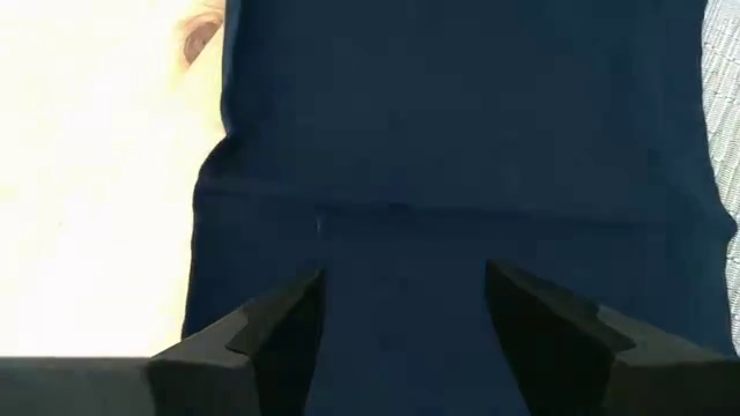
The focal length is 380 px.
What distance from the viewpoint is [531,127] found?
7.04 inches

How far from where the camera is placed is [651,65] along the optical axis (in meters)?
0.19

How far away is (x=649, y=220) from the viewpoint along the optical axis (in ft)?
0.56

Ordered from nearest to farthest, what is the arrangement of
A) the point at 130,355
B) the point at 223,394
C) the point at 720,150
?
the point at 223,394 → the point at 130,355 → the point at 720,150

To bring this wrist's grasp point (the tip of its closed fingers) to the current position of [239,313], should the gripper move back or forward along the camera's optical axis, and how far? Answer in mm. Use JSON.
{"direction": "back", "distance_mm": 40}

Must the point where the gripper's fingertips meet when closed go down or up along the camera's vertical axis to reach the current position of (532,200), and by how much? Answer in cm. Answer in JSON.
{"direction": "up", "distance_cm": 2.4}

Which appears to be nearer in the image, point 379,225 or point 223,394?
point 223,394

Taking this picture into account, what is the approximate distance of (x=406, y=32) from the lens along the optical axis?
183 millimetres

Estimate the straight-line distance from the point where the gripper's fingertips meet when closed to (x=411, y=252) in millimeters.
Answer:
56

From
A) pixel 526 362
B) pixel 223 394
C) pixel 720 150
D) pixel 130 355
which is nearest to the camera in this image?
pixel 223 394

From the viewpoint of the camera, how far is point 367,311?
0.16 metres

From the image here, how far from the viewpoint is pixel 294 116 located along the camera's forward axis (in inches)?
6.77

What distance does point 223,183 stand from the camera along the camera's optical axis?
0.542 feet

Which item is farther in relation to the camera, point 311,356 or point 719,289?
point 719,289

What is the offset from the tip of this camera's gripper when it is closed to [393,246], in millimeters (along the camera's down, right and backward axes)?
(-4, -1, -56)

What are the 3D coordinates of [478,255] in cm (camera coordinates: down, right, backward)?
(2.0, 4.7, -16.8)

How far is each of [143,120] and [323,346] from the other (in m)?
0.13

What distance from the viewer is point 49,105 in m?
0.17

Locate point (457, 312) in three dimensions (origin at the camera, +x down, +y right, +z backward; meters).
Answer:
(0.044, 0.036, -0.162)

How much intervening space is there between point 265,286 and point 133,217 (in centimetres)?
6.6

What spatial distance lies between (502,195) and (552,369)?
0.11 m

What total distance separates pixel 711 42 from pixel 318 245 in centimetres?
22.8

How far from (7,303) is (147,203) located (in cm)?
6.7

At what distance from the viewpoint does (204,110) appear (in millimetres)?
174

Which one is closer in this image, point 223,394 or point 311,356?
point 223,394

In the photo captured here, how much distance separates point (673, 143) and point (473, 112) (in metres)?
0.10

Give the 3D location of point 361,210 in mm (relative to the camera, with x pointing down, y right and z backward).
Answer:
(0, -5, -167)
